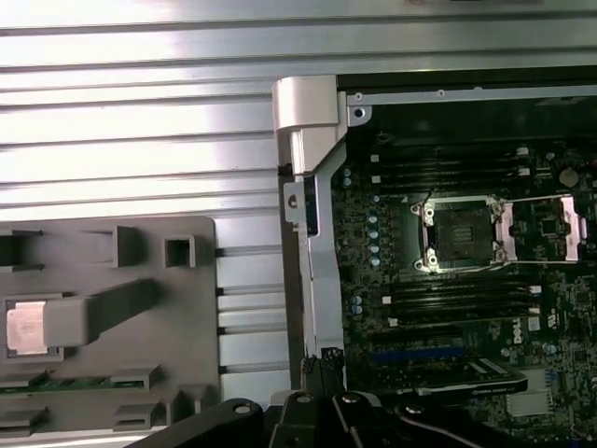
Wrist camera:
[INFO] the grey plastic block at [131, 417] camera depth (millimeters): 343
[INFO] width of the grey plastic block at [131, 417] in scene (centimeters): 2.3
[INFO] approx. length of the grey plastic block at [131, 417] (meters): 0.040
